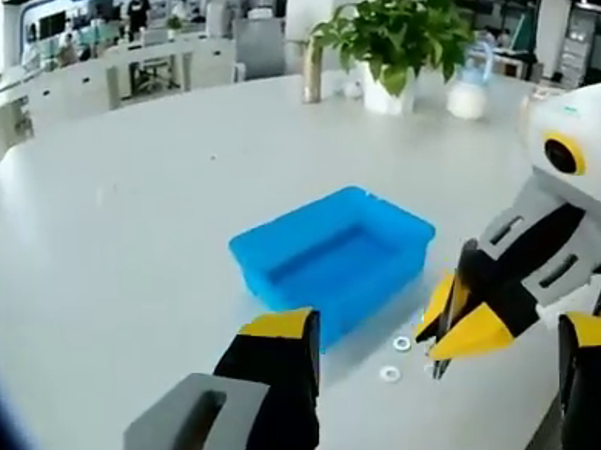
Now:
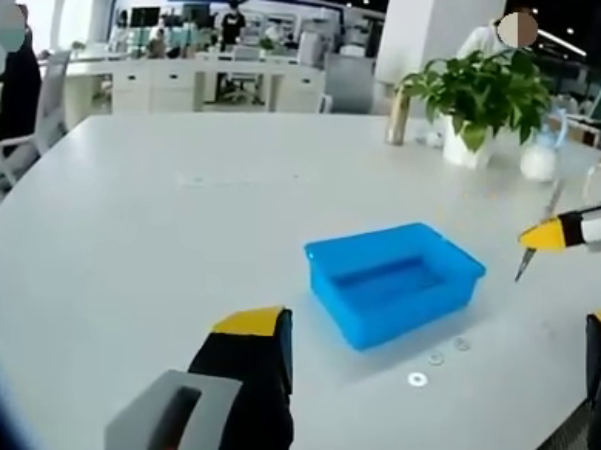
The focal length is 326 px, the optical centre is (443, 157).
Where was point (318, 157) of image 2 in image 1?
[234, 132]
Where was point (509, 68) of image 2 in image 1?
[424, 4]
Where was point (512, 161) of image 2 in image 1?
[437, 100]
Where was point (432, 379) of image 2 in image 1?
[404, 371]
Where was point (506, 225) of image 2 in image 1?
[444, 171]
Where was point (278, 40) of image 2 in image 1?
[185, 17]
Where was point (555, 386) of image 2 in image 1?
[538, 345]
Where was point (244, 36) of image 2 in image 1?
[151, 20]
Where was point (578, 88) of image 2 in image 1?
[494, 22]
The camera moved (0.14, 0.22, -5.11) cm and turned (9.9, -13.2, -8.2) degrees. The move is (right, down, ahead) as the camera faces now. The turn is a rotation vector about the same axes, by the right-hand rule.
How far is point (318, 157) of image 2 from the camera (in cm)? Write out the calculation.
Same point in image 1: (234, 132)
Lens distortion: too large to triangulate
Estimated depth ≈ 72.7 cm
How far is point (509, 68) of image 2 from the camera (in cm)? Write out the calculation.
Same point in image 1: (424, 4)
Lens distortion: too large to triangulate
Estimated depth ≈ 80.1 cm
